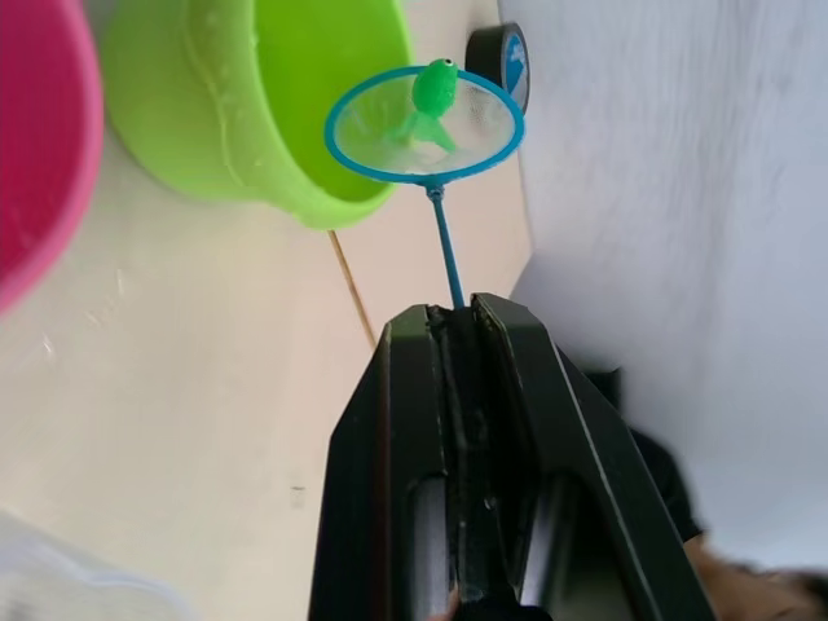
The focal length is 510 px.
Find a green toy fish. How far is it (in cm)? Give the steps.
Pixel: (435, 84)
Opposite edges: (427, 141), (450, 62)
Apparent span = √((450 - 427)² + (141 - 62)²) = 82 px
Actual span ≈ 3.1 cm
Depth = focal length × actual span / apparent span = 510 × 3.1 / 82 = 19.3 cm
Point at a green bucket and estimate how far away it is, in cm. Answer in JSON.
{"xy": [223, 87], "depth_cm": 16.3}
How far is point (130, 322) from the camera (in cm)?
22.8
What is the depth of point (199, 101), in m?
0.170
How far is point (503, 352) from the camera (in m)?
0.069
